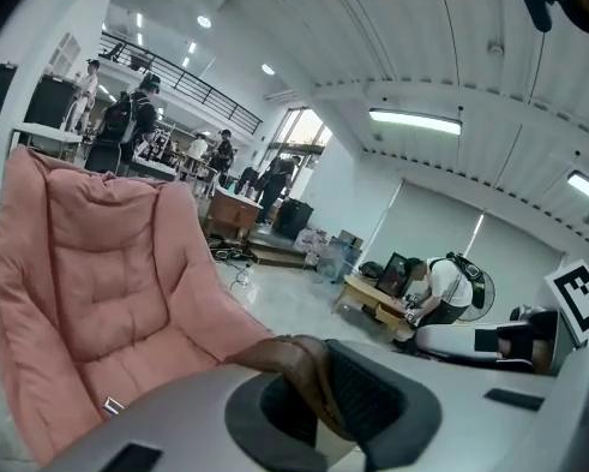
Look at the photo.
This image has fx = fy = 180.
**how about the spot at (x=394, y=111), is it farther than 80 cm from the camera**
Yes

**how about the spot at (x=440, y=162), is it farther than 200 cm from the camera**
Yes

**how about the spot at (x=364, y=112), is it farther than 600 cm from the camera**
No

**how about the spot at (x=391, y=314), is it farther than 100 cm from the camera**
Yes

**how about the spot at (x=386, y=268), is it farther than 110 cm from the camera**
Yes

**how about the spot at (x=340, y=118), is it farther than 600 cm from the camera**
No

